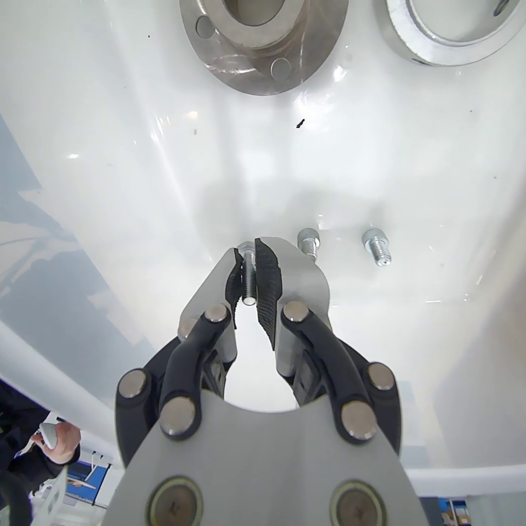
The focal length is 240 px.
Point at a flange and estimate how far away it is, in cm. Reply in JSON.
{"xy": [263, 56], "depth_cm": 8.0}
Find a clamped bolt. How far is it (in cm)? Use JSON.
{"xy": [248, 281], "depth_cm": 12.1}
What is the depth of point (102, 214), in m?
0.146
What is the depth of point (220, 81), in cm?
9.5
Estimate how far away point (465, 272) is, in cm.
13.6
